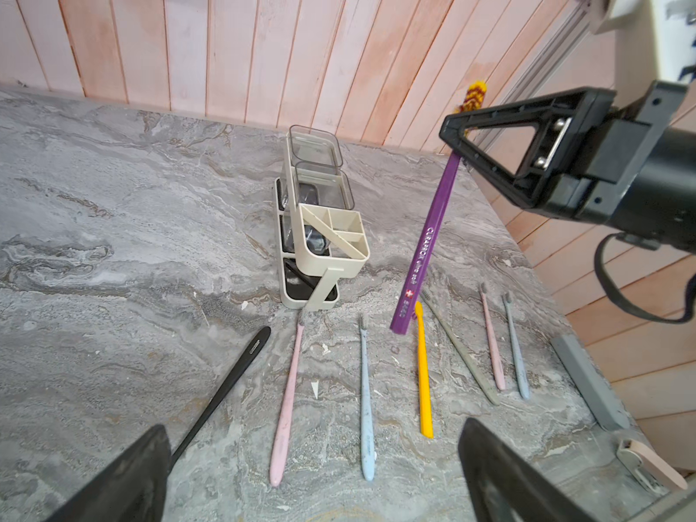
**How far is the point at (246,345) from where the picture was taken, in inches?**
Its depth is about 13.3 in.

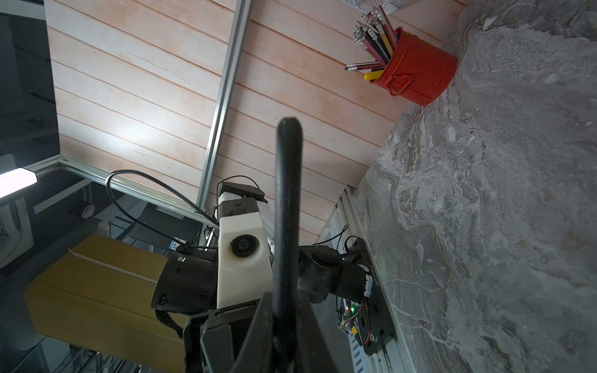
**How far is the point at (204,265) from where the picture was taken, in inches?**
Its depth is about 8.3 in.

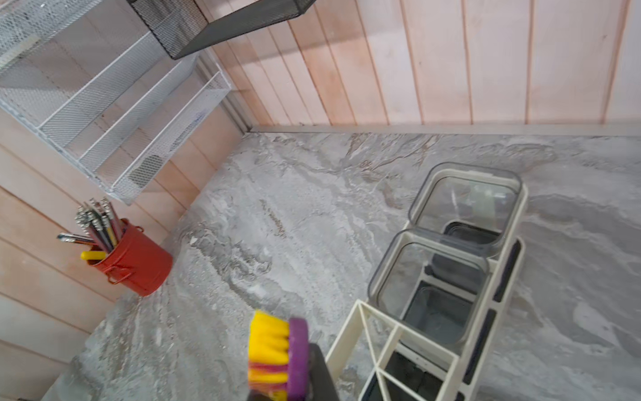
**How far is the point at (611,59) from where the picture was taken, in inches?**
Its depth is about 14.3 in.

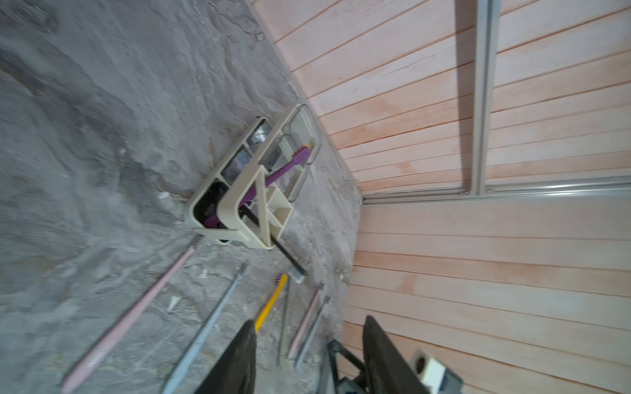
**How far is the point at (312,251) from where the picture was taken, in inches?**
Its depth is about 22.3 in.

